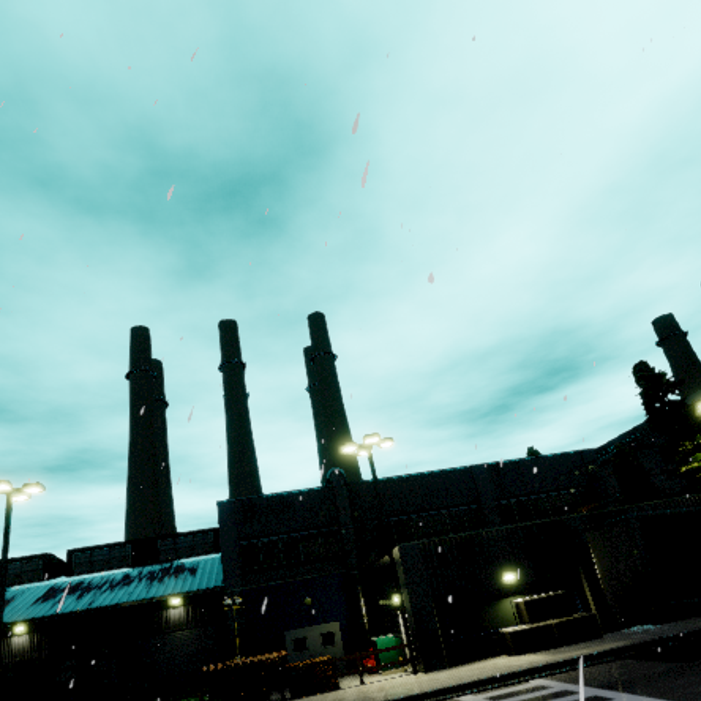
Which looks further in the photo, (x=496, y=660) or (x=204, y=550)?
(x=204, y=550)

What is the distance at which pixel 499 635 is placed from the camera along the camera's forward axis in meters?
20.1

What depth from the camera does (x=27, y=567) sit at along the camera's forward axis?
34.4 m

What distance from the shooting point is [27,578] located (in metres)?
34.0

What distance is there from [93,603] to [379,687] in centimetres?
1815

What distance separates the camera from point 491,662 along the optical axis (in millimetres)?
18512

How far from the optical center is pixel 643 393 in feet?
105

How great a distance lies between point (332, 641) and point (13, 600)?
19.6 metres

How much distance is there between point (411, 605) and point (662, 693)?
1061 centimetres

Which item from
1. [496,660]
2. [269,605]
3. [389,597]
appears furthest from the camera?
[269,605]

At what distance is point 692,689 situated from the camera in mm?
10810

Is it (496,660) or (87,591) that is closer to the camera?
(496,660)

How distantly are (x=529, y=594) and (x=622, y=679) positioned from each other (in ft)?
28.0

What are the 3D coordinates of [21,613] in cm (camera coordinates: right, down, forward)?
(-1840, 1490, 2632)

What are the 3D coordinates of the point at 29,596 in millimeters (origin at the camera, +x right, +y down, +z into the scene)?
(-19883, 15422, 29265)

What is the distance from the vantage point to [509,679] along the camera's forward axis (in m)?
15.3

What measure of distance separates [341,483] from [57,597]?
18367 millimetres

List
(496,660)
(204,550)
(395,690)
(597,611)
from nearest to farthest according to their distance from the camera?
(395,690) < (496,660) < (597,611) < (204,550)

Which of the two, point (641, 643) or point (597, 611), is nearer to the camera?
point (641, 643)

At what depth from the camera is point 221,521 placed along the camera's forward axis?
92.0 ft

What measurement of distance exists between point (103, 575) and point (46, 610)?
5622mm

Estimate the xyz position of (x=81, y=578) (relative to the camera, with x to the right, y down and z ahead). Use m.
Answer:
(-17.97, 15.48, 31.76)

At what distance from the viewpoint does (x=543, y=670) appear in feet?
51.3
